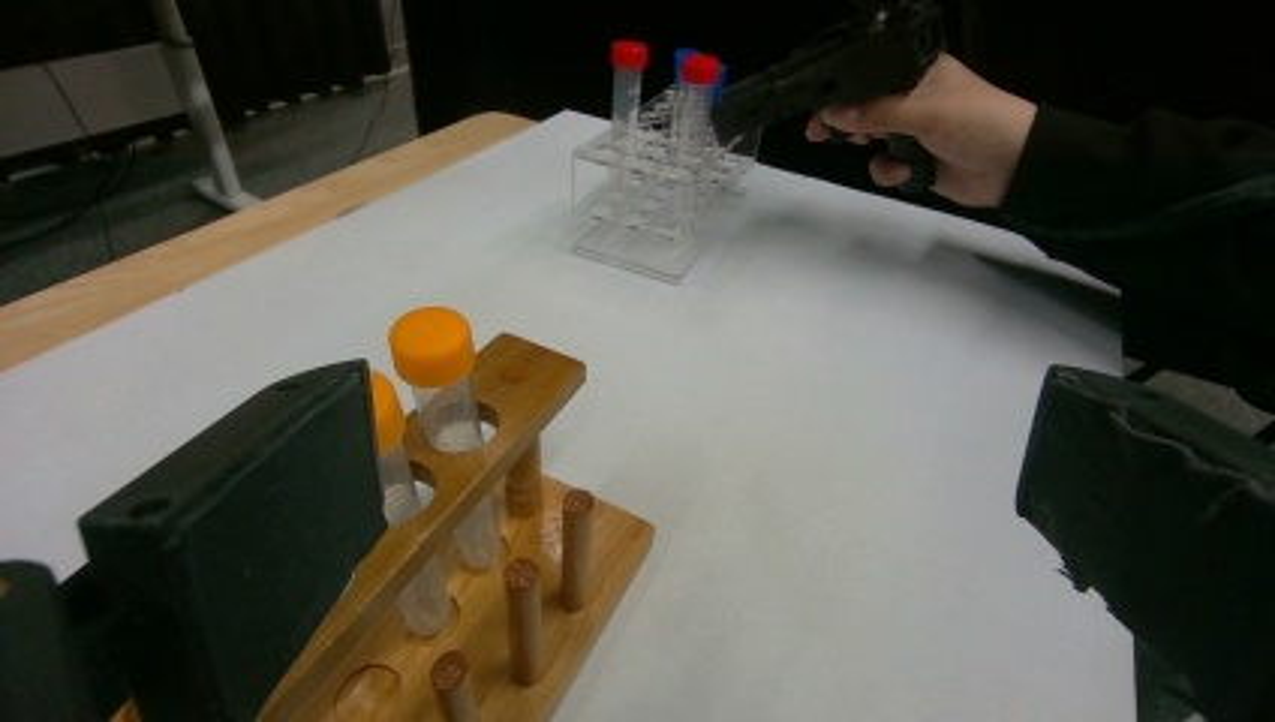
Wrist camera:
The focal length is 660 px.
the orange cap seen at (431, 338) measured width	2.0 cm
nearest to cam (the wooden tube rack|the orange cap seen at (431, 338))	The orange cap
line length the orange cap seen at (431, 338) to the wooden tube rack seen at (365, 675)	12.0 cm
